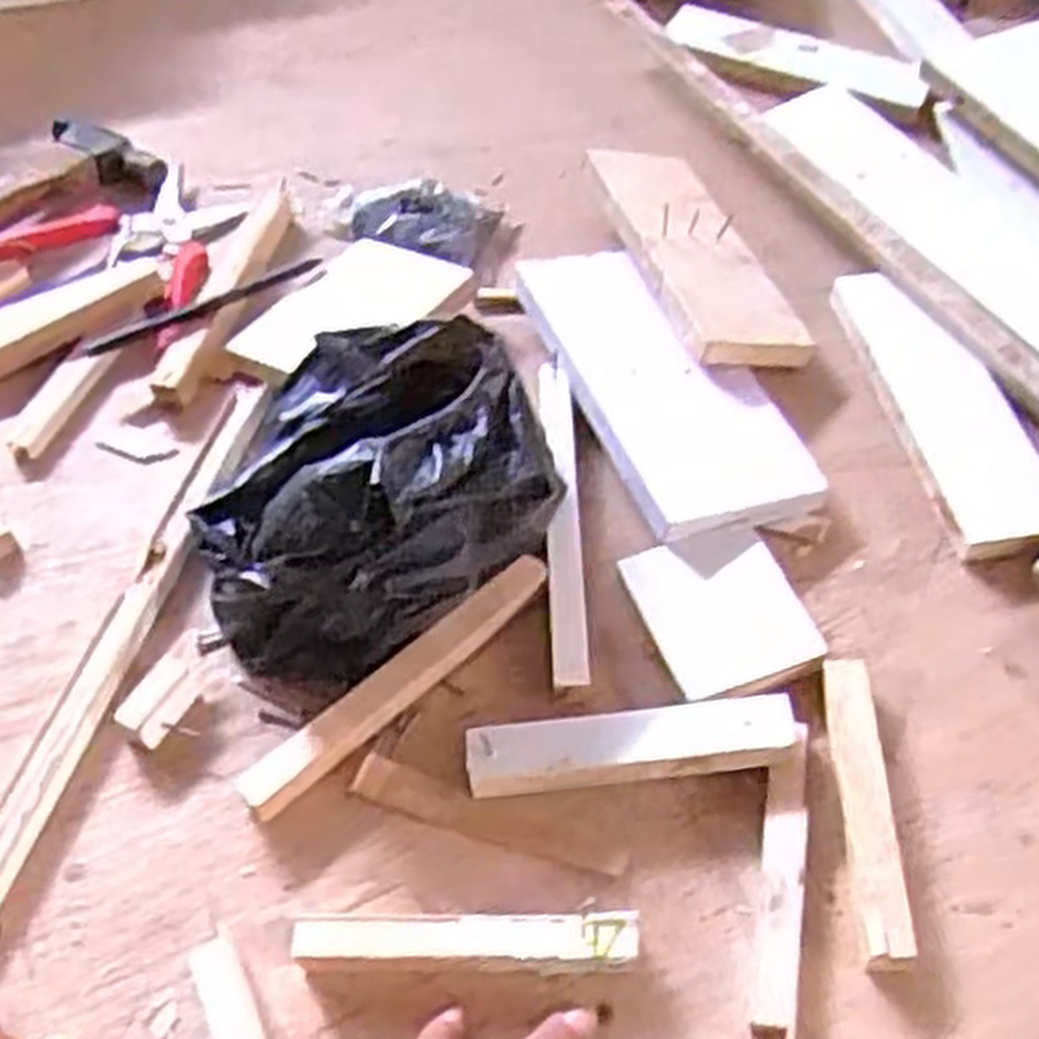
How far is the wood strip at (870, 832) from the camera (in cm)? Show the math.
Edge pixels: (838, 659), (892, 968)
Real size ≈ 14.3 cm
Apparent size = √((892 − 838)² + (968 − 659)²) = 314 px
Focal length ≈ 1150 px
Distance from the camera = focal length × real size ÷ apparent size = 1150 × 14.3 ÷ 314 = 52.4 cm
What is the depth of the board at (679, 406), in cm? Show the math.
Edge pixels: (599, 252), (757, 526)
Real size ≈ 18.3 cm
Apparent size = √((757 − 599)² + (526 − 252)²) = 316 px
Distance from the camera = focal length × real size ÷ apparent size = 1150 × 18.3 ÷ 316 = 66.6 cm
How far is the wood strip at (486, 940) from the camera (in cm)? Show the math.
Edge pixels: (289, 947), (640, 940)
Real size ≈ 14.8 cm
Apparent size = √((640 − 289)² + (947 − 940)²) = 351 px
Distance from the camera = focal length × real size ÷ apparent size = 1150 × 14.8 ÷ 351 = 48.5 cm
